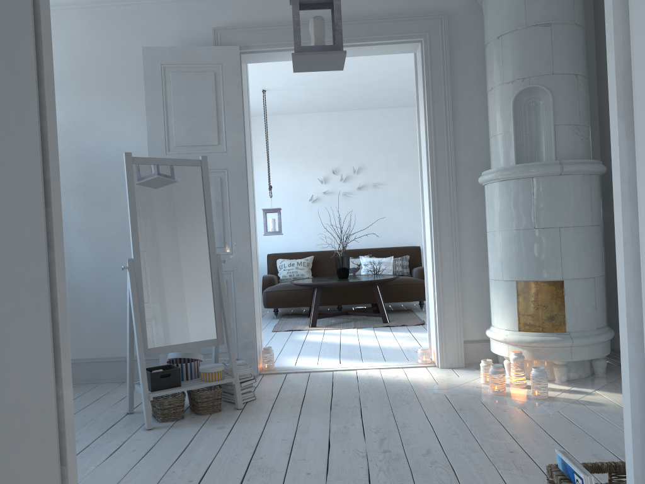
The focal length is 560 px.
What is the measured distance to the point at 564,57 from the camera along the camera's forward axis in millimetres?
3384

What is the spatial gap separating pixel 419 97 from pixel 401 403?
7.41ft

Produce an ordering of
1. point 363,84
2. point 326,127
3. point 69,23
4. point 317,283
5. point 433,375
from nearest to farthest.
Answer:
point 433,375 < point 69,23 < point 317,283 < point 363,84 < point 326,127

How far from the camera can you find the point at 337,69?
2523 mm

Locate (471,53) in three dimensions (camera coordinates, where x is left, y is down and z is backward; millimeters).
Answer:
(-1058, -1408, -3967)

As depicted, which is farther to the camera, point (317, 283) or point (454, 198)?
point (317, 283)

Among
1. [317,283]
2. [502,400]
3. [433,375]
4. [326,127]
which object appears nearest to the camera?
[502,400]

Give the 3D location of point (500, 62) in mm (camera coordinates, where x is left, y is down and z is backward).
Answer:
(-1130, -1203, -3547)

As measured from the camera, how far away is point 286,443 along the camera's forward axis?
260 centimetres

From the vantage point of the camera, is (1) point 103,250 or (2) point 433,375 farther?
(1) point 103,250

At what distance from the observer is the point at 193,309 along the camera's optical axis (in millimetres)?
3243

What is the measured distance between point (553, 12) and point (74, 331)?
3.86 metres

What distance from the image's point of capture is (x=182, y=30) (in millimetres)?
4035

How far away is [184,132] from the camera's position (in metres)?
3.89

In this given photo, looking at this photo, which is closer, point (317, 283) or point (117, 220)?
point (117, 220)

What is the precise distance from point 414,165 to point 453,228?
164 inches

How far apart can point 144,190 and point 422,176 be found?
6.70 feet

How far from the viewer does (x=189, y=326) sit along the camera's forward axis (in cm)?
322

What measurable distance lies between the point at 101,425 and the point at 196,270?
98 cm

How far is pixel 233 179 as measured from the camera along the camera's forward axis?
393 centimetres

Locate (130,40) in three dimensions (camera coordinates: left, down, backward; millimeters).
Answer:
(1390, -1537, -4047)

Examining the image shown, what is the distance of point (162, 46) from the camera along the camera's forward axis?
404 cm

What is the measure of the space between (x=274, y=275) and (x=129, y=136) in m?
3.77
